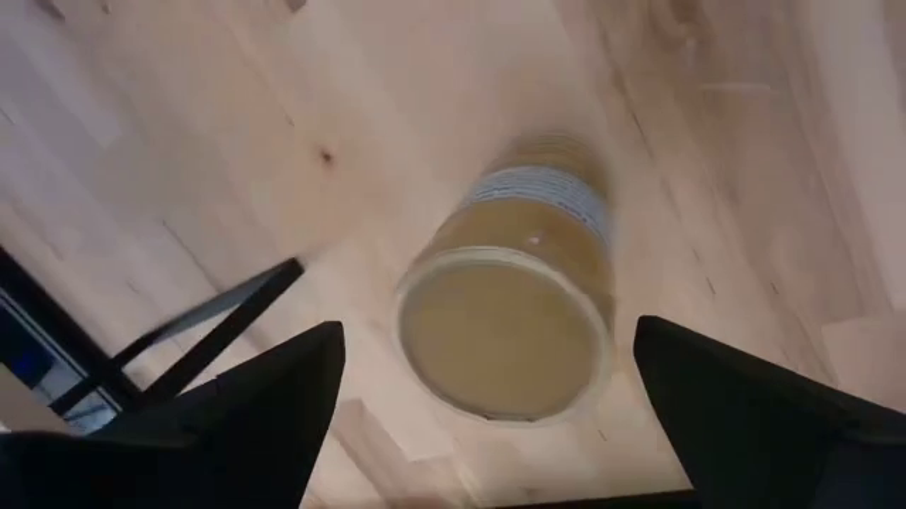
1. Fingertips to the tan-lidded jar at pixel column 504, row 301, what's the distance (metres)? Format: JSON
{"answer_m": 0.009}
